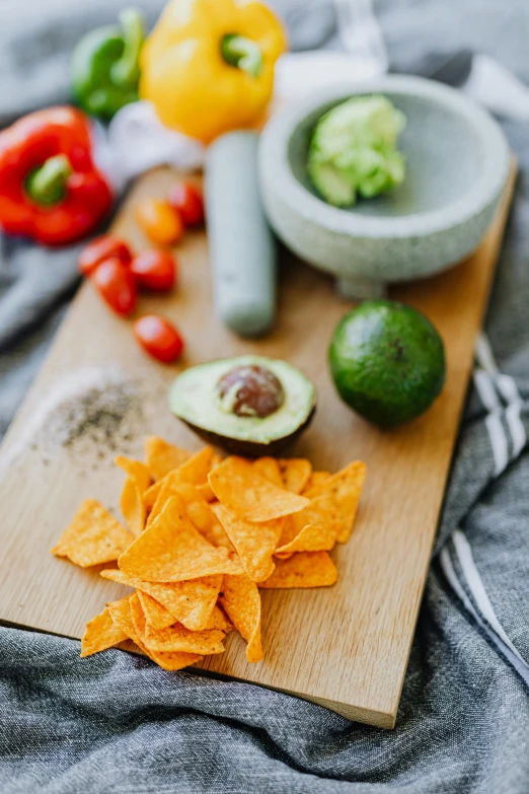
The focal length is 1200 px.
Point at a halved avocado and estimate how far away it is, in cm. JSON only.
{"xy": [244, 404], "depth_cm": 73.6}
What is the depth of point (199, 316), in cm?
86.8
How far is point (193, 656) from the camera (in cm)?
68.9
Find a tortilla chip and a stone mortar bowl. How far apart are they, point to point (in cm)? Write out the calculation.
Tortilla chip: at (174, 551), depth ≈ 70.6 cm
Stone mortar bowl: at (401, 215), depth ≈ 86.5 cm
Offset across the image ≈ 26.9 cm
Depth offset = 86.5 - 70.6 = 15.9 cm
Total distance = √(offset across the image² + depth offset²) = √(26.9² + 15.9²) = 31.2 cm
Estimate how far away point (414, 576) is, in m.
0.730
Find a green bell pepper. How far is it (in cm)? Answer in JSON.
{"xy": [108, 66], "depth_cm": 98.6}
